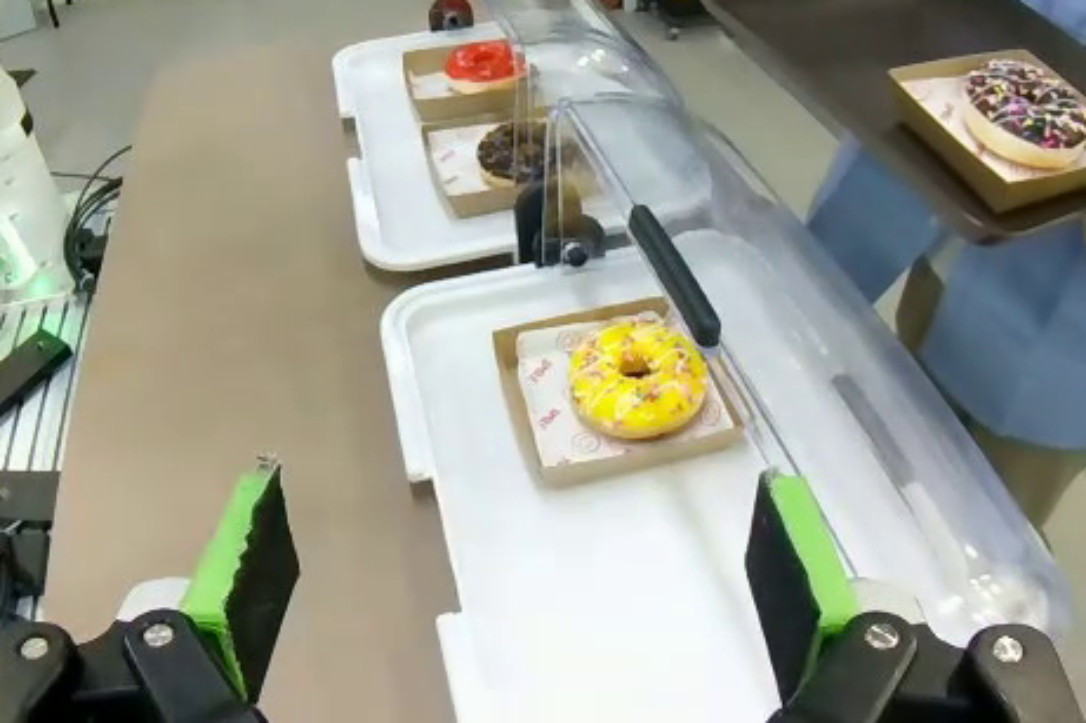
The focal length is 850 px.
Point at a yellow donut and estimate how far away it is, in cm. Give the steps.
Position in the image: (639, 380)
Opposite edges: (571, 380), (707, 380)
Size in the image = 707 - 571 = 136 px
True size ≈ 9.1 cm
Distance from the camera = focal length · true size / size in the image = 850 · 9.1 / 136 = 56.9 cm
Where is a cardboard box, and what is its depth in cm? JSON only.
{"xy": [592, 455], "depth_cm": 54.0}
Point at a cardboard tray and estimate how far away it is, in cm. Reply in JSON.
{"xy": [646, 455], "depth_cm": 52.6}
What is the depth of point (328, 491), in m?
0.540
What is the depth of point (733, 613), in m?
0.442
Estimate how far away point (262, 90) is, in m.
1.009
